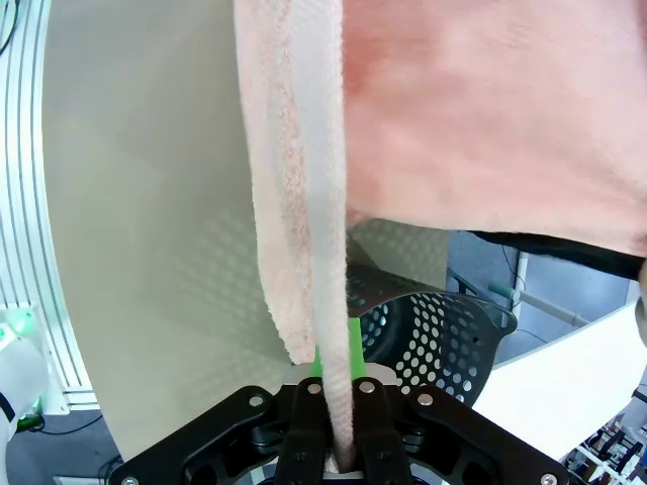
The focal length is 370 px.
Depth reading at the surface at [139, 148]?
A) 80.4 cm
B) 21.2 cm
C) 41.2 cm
C)
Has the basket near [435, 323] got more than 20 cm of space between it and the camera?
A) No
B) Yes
B)
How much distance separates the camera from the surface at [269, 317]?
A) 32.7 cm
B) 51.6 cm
B)
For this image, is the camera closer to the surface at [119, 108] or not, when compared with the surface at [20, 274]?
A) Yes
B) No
A)
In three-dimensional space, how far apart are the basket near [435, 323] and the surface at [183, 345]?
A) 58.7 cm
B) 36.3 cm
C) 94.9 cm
B)
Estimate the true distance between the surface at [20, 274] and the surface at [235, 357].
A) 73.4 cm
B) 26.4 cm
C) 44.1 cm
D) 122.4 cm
C)
